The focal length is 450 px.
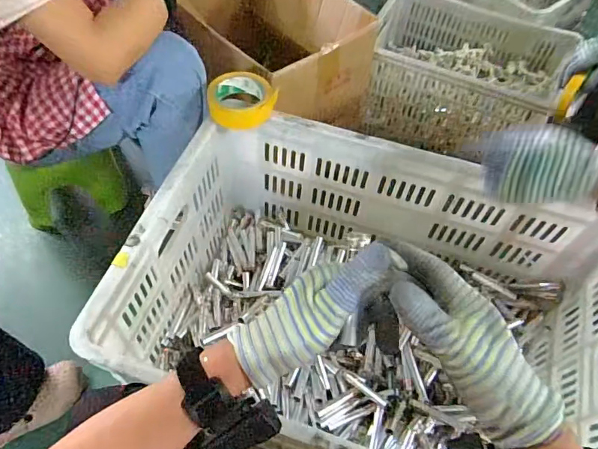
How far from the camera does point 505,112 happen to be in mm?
1067

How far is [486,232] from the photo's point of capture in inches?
31.06

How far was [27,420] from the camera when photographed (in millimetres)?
759

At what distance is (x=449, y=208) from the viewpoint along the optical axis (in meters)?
0.776

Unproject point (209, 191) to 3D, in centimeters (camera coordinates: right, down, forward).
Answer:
(-15.6, -5.4, 79.0)

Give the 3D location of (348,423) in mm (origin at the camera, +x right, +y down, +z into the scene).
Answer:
(82, 327, 717)

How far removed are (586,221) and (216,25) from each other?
939 millimetres

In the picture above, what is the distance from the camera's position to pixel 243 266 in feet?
2.863

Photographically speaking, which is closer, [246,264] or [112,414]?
[112,414]

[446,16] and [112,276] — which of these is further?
[446,16]

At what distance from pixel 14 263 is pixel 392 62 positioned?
998 mm

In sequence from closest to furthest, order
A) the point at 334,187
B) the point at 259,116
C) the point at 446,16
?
1. the point at 259,116
2. the point at 334,187
3. the point at 446,16

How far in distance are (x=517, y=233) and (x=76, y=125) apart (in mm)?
755

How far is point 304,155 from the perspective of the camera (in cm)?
79.3

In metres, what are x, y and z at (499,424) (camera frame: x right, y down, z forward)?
(0.144, 0.145, 0.319)

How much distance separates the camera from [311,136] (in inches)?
29.86

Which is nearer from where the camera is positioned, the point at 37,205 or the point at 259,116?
the point at 259,116

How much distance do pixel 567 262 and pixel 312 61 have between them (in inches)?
22.23

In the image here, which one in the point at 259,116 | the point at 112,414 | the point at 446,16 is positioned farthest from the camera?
the point at 446,16

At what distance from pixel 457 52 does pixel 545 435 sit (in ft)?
3.590

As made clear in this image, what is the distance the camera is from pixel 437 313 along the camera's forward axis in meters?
0.332

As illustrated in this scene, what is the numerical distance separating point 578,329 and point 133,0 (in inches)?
32.19

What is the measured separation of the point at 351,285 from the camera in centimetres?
34.0
